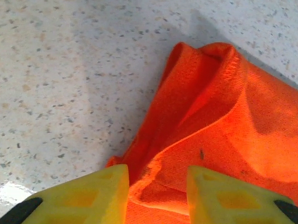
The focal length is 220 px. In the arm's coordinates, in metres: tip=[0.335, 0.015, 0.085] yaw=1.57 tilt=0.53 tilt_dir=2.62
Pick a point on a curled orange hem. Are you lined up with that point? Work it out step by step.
Curled orange hem: at (210, 114)
Going straight down, the gripper lands at: (134, 146)
Gap right in the image ≈ 0.046 m
Gap up in the image ≈ 0.022 m
Image right, in the arm's axes = (cos(yaw), sin(yaw)) = (cos(1.57), sin(1.57)) = (0.001, 1.000)
Image up, in the arm's axes = (-sin(yaw), cos(yaw)) = (-1.000, 0.001)
Move = gap right × image right + gap up × image up = 0.046 × (0.001, 1.000) + 0.022 × (-1.000, 0.001) = (-0.022, 0.046) m
Goal = tip + move = (0.335, 0.015) + (-0.022, 0.046) = (0.313, 0.061) m
Length of the move = √((-0.022)² + 0.046²) = 0.051 m
Lined up (within 0.02 m)? 0.051 ≥ 0.02, so no
